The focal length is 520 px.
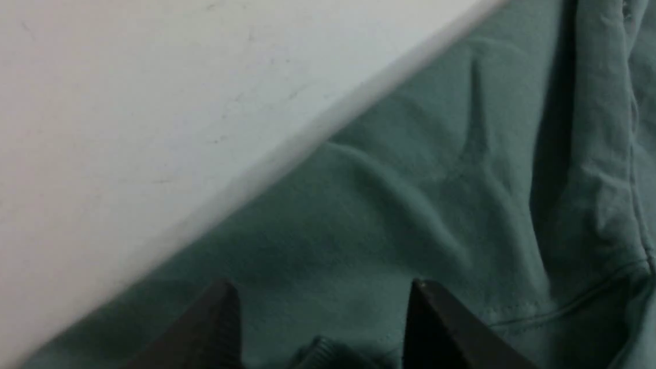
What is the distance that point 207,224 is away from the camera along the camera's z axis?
0.496ft

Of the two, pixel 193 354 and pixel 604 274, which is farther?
pixel 604 274

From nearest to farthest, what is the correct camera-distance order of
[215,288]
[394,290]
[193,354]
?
1. [193,354]
2. [215,288]
3. [394,290]

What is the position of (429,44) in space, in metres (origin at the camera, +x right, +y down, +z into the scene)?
(0.037, -0.051, 0.193)

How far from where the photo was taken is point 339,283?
14.0 cm

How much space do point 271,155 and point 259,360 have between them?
6.4 centimetres

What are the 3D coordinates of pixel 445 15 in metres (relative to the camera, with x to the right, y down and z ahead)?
(0.044, -0.064, 0.199)

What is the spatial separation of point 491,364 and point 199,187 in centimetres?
10.1

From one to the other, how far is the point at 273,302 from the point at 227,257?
1.7cm

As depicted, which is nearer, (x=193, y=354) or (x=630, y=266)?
(x=193, y=354)

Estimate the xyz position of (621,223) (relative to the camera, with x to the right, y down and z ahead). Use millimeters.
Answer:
(83, 11, 152)

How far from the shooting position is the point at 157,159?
0.155m

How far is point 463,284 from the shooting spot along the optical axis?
0.487 feet

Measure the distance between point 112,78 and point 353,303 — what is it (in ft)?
0.331

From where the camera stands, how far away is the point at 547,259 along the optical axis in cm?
15.8

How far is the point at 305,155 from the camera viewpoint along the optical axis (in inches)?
6.53

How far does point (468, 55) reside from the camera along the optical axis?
175mm

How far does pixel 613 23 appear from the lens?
0.182 m

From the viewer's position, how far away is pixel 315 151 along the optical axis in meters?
0.153

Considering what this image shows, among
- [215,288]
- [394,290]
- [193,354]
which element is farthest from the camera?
[394,290]

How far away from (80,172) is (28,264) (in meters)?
0.029

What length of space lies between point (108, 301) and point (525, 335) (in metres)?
0.115

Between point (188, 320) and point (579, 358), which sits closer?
point (188, 320)
